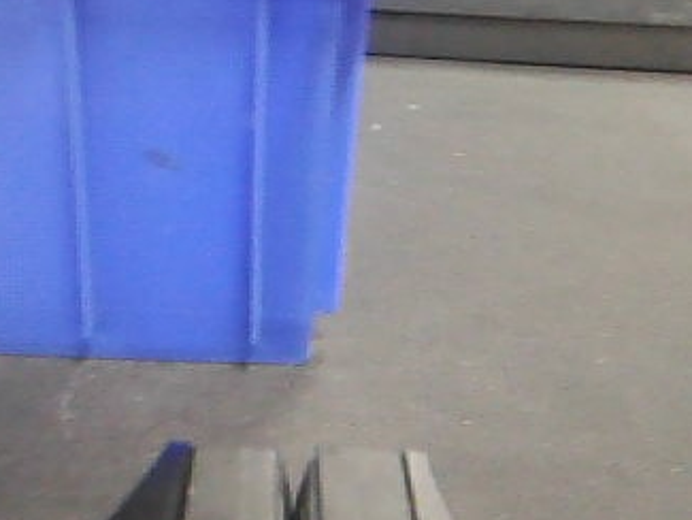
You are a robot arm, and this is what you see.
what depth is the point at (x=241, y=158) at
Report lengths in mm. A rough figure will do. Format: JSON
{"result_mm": 391}
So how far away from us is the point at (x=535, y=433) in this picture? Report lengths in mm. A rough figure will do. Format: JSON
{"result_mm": 409}
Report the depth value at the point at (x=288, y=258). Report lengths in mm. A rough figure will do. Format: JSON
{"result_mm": 411}
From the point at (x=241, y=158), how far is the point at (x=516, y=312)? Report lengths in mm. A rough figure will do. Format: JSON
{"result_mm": 182}
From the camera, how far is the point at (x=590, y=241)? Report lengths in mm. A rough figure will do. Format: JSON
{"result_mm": 611}
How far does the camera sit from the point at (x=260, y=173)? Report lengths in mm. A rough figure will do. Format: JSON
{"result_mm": 392}
